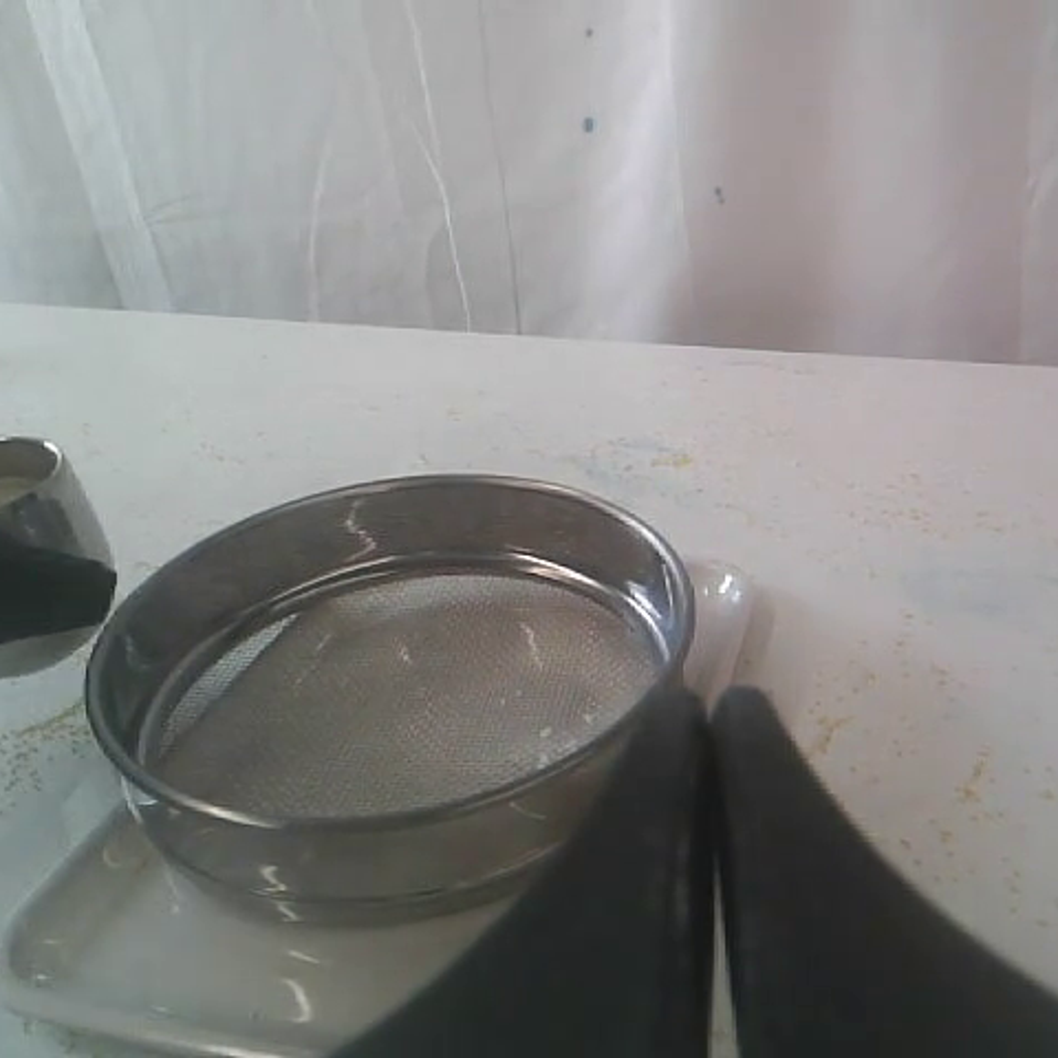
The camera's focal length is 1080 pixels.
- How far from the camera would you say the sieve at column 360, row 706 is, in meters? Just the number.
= 0.42
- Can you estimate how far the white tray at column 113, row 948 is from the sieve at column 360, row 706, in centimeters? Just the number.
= 12
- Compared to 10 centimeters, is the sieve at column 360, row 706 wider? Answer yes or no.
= yes
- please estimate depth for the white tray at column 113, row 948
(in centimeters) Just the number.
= 33
